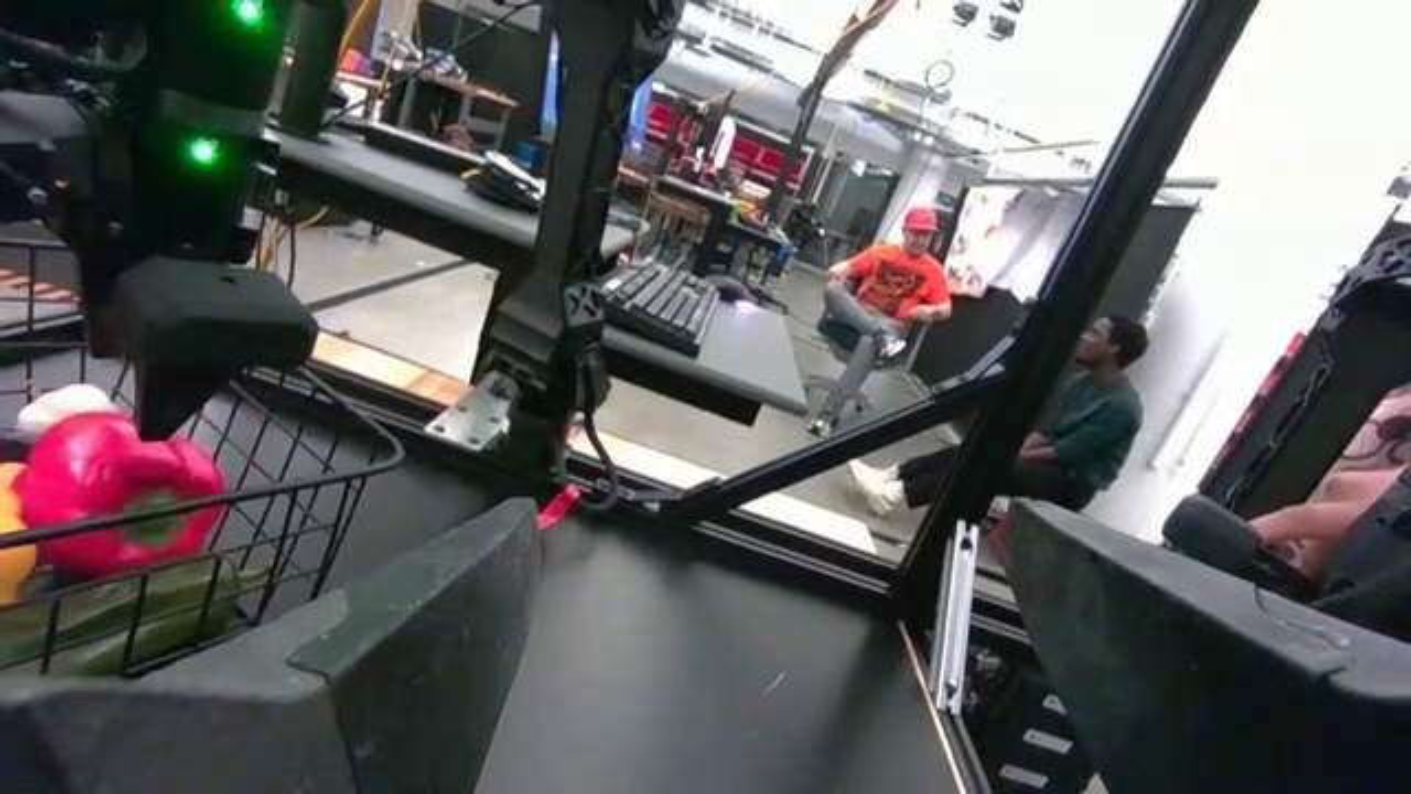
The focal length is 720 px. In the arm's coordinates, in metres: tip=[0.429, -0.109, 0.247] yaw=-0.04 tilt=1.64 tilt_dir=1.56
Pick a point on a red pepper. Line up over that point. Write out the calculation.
Red pepper: pixel (100, 473)
Spot straight below the gripper: below the picture
Offset right in the picture ≈ -0.249 m
Offset up in the picture ≈ 0.207 m
Picture right, in the arm's axes = (cos(yaw), sin(yaw)) = (cos(-0.04), sin(-0.04)) = (0.999, -0.040)
Picture up, in the arm's axes = (-sin(yaw), cos(yaw)) = (0.040, 0.999)
Move = offset right × picture right + offset up × picture up = -0.249 × (0.999, -0.040) + 0.207 × (0.040, 0.999) = (-0.240, 0.217) m
Goal = tip + move = (0.429, -0.109) + (-0.240, 0.217) = (0.189, 0.108) m
Distance to move = √((-0.240)² + 0.217²) = 0.324 m
Lined up before the move (within 0.02 m)? 0.324 ≥ 0.02, so no
